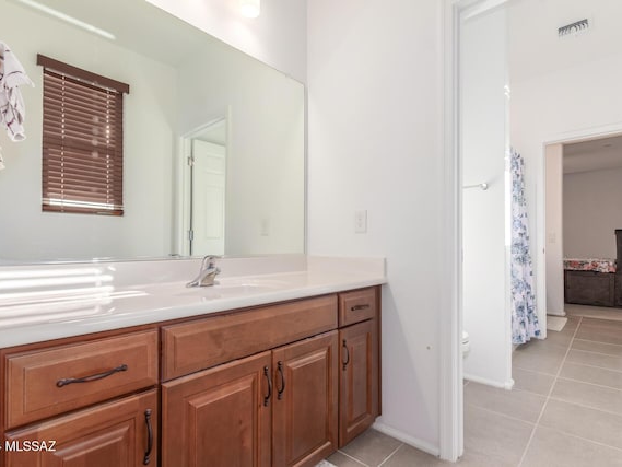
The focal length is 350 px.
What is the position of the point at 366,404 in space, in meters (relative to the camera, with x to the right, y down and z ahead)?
(0.27, 0.81, 1.66)

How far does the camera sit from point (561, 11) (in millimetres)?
2839

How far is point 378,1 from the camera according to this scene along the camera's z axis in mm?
1814

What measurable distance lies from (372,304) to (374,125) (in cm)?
92

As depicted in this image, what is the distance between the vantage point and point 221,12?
1690 mm

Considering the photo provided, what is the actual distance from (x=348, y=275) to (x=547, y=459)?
119cm

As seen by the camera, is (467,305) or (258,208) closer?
(258,208)

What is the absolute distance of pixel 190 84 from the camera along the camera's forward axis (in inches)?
63.7

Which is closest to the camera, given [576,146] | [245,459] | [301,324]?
[245,459]

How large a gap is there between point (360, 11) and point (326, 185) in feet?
3.13

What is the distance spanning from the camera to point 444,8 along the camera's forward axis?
1573 millimetres

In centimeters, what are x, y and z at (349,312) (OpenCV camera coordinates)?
(17, 35, 157)

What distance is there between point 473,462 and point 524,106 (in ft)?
12.5

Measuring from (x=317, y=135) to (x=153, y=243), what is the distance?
3.72ft

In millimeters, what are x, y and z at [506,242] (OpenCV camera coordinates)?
(1326, 59, 2357)

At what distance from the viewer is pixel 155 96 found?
1.51 meters

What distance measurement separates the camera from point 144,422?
0.91 meters

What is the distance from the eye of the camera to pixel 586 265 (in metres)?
5.18

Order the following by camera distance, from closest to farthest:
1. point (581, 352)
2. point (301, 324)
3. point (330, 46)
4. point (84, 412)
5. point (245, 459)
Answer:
point (84, 412)
point (245, 459)
point (301, 324)
point (330, 46)
point (581, 352)

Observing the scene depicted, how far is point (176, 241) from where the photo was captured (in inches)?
61.2

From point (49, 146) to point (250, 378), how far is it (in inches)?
42.2

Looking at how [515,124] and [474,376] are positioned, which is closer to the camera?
[474,376]

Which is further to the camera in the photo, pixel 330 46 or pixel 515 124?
pixel 515 124
